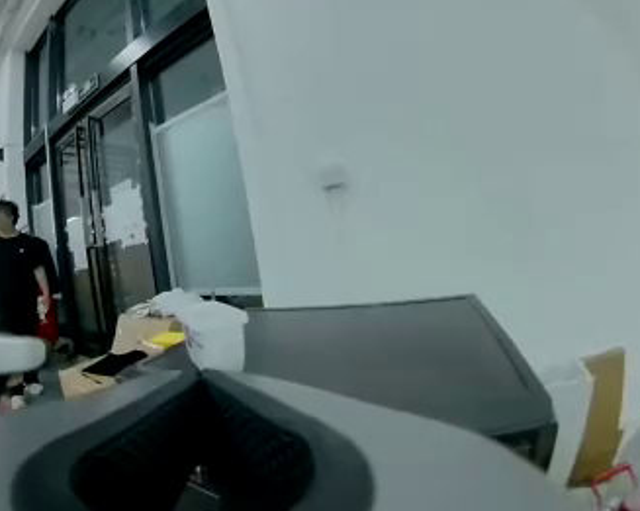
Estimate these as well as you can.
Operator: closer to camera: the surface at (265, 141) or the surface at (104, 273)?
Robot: The surface at (265, 141)
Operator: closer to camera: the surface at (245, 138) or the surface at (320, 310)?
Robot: The surface at (320, 310)
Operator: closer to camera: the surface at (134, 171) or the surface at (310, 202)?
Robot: The surface at (310, 202)
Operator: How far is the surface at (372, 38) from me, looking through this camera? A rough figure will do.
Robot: 976 millimetres
